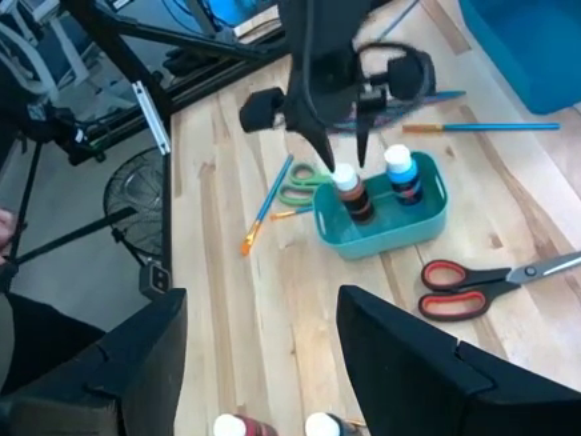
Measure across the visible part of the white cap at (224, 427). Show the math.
Physical size ≈ 3.2 cm
Opposite edges: (213, 424), (244, 434)
Apparent size = √((244 - 213)² + (434 - 424)²) = 33 px
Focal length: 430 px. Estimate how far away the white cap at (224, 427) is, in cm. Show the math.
Depth = focal length · physical size / apparent size = 430 · 3.2 / 33 = 41.7 cm
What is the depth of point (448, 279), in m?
0.49
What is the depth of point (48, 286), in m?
2.27
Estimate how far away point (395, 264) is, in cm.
53.6
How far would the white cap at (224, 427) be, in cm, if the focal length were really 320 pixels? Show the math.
Depth = focal length · physical size / apparent size = 320 · 3.2 / 33 = 31.0 cm
